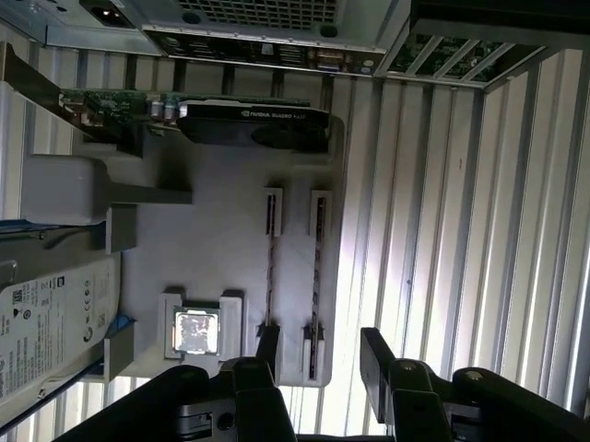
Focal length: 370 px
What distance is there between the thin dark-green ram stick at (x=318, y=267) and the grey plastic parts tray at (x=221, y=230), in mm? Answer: I'd say 81 millimeters.
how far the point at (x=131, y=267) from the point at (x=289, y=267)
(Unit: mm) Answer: That's roughly 126 millimeters.
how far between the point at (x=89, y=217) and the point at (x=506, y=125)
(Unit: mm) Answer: About 294 millimeters.
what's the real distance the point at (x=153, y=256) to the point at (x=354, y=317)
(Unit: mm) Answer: Around 168 millimeters, point to point.
